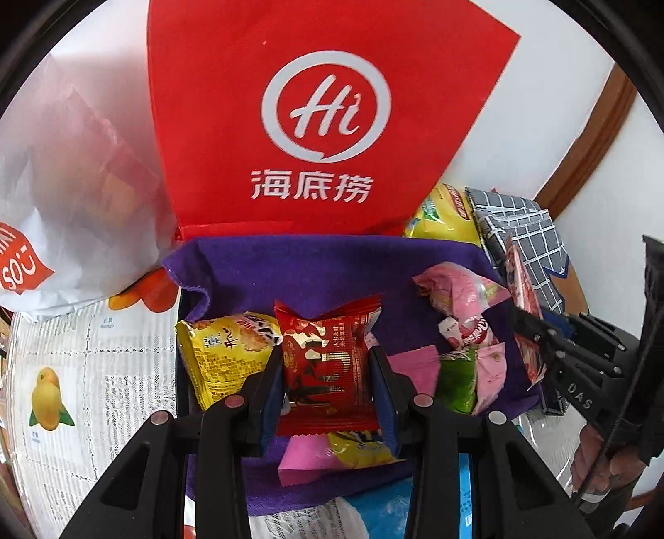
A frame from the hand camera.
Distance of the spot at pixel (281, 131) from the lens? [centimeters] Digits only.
14.0
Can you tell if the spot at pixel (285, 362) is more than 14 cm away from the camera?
no
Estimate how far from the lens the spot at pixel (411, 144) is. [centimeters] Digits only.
16.2
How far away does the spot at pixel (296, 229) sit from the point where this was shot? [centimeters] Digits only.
22.1
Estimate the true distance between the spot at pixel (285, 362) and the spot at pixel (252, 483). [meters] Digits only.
0.111
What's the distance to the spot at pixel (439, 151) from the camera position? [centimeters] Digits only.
16.8
